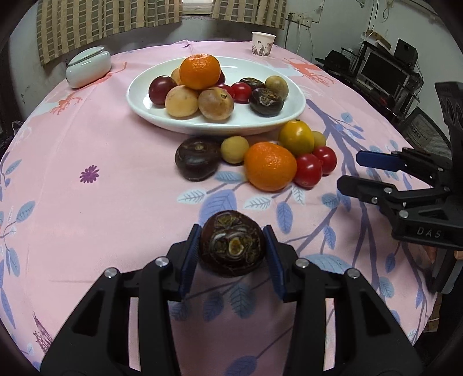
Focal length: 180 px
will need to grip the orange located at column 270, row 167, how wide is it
0.04 meters
